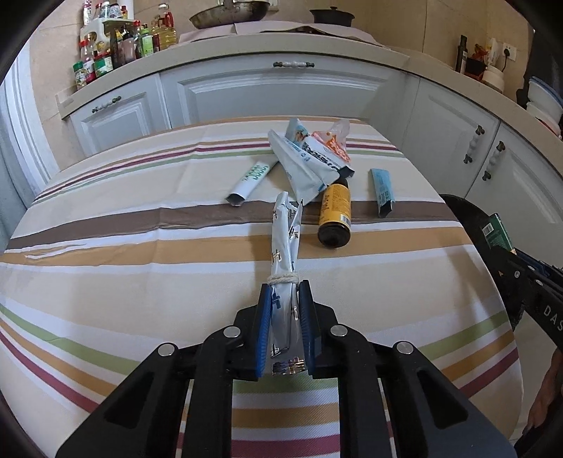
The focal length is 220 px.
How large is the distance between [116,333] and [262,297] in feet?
0.370

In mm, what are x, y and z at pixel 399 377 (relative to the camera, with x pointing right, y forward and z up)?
(38, 53, -47)

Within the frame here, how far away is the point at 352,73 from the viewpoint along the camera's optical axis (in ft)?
1.692

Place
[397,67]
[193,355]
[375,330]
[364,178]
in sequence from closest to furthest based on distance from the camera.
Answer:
1. [193,355]
2. [375,330]
3. [364,178]
4. [397,67]

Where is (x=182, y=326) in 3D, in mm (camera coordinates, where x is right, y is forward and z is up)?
(-64, 116, -56)

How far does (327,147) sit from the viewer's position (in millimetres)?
224

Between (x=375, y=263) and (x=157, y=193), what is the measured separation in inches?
8.70

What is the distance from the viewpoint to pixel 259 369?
0.065 metres

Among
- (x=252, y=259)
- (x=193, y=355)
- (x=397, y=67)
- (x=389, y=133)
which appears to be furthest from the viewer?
(x=389, y=133)

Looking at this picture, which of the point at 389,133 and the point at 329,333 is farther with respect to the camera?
the point at 389,133

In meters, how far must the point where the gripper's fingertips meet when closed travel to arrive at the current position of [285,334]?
0.031

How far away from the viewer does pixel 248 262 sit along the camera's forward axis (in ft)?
0.486

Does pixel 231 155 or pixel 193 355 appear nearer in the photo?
pixel 193 355

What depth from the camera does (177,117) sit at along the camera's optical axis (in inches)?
21.38

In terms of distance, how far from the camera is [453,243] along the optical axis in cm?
15.9

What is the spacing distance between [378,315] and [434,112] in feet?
2.278

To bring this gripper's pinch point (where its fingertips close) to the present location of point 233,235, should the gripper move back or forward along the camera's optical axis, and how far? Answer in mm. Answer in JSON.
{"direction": "forward", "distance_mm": 33}

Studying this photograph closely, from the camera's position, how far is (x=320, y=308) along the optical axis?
0.310 feet

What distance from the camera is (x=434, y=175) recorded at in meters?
0.557

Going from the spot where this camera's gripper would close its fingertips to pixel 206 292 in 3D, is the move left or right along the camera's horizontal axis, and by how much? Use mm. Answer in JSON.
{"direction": "left", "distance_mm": 51}

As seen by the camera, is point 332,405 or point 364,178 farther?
point 364,178

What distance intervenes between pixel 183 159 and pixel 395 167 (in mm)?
273

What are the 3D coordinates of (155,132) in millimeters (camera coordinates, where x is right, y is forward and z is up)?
(-420, 547, 337)

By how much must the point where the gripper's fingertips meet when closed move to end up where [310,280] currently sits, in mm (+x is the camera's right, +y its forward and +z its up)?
(17, 9, 6)

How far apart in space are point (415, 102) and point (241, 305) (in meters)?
0.804

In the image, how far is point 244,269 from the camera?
14.4cm

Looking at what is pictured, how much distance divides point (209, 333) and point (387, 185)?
195 mm
